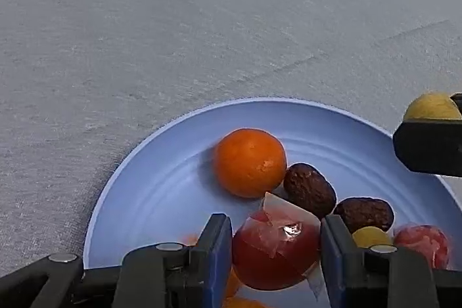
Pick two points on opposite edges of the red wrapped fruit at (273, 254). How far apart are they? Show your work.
Actual size ≈ 2.9 cm
Endpoints: (257, 290), (296, 206)
Apparent size = sqrt((296 - 257)^2 + (290 - 206)^2) = 93 px
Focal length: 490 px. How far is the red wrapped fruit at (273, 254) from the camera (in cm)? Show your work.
Depth = focal length * actual size / apparent size = 490 * 2.9 / 93 = 15.3 cm
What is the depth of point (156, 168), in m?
0.241
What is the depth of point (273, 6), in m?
0.366
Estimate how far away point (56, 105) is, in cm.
26.9
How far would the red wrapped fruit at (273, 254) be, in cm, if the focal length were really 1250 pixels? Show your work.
Depth = focal length * actual size / apparent size = 1250 * 2.9 / 93 = 39.0 cm
